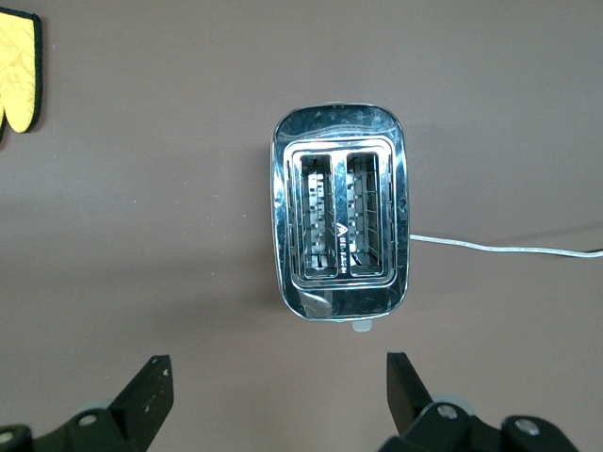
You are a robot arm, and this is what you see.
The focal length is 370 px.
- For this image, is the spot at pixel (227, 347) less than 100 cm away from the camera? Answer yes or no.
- yes
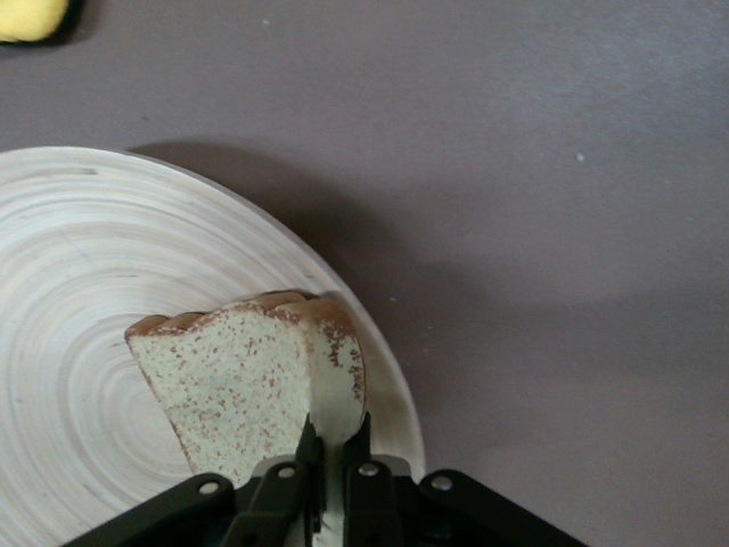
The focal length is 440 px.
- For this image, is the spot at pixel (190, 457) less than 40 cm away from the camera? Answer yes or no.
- yes
